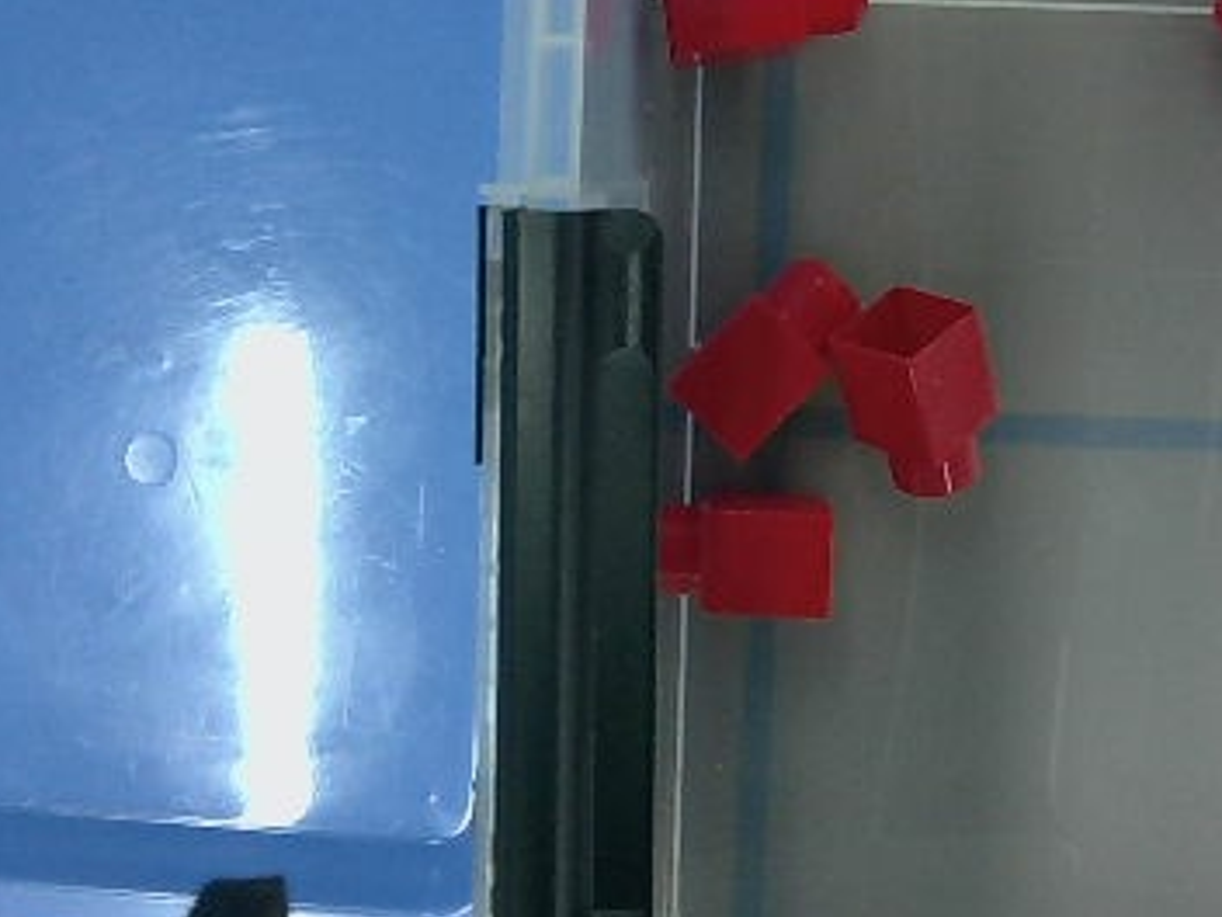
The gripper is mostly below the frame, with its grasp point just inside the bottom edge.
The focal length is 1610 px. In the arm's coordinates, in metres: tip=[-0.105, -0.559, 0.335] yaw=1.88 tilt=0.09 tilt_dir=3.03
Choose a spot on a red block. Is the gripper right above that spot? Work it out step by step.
Red block: at (751, 554)
Where the gripper would land: (660, 480)
Gap right in the picture: about 0.025 m
Gap up in the picture: about -0.017 m
Picture right, in the arm's axes = (cos(yaw), sin(yaw)) = (cos(1.88), sin(1.88)) = (-0.304, 0.953)
Picture up, in the arm's axes = (-sin(yaw), cos(yaw)) = (-0.953, -0.304)
Move = gap right * picture right + gap up * picture up = 0.025 * (-0.304, 0.953) + (-0.017) * (-0.953, -0.304) = (0.009, 0.029) m
Target = tip + move = (-0.105, -0.559) + (0.009, 0.029) = (-0.096, -0.530) m
Length of the move = sqrt(0.009^2 + 0.029^2) = 0.030 m
Lined up (within 0.02 m)? 0.030 >= 0.02, so no
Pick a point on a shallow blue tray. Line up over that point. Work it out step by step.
Shallow blue tray: at (95, 92)
Where the gripper would land: (660, 480)
Gap right in the picture: about -0.167 m
Gap up in the picture: about 0.121 m
Picture right, in the arm's axes = (cos(yaw), sin(yaw)) = (cos(1.88), sin(1.88)) = (-0.304, 0.953)
Picture up, in the arm's axes = (-sin(yaw), cos(yaw)) = (-0.953, -0.304)
Move = gap right * picture right + gap up * picture up = -0.167 * (-0.304, 0.953) + 0.121 * (-0.953, -0.304) = (-0.065, -0.196) m
Target = tip + move = (-0.105, -0.559) + (-0.065, -0.196) = (-0.170, -0.755) m
Length of the move = sqrt((-0.065)^2 + (-0.196)^2) = 0.206 m
Lined up already (within 0.02 m)? 0.206 >= 0.02, so no
